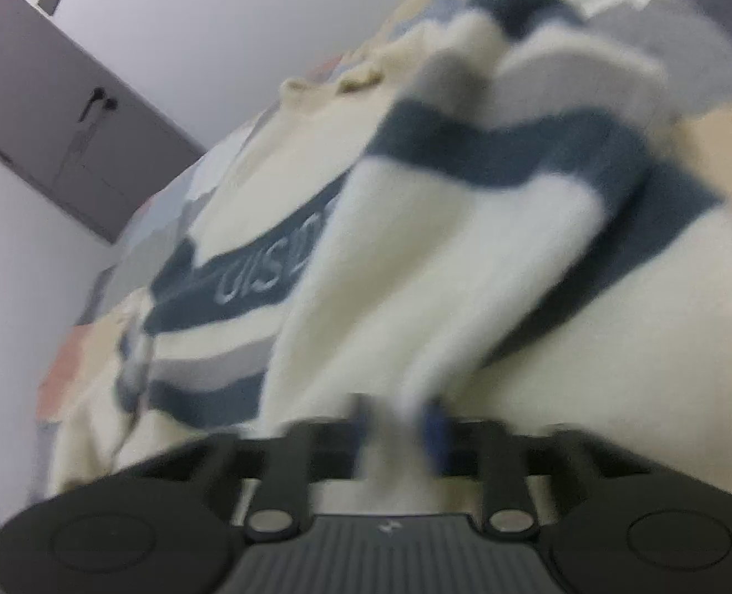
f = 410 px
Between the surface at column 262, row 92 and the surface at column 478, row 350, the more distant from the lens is the surface at column 262, row 92.
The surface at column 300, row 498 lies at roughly six centimetres from the camera.
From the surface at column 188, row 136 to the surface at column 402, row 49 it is one hundred seventeen centimetres.
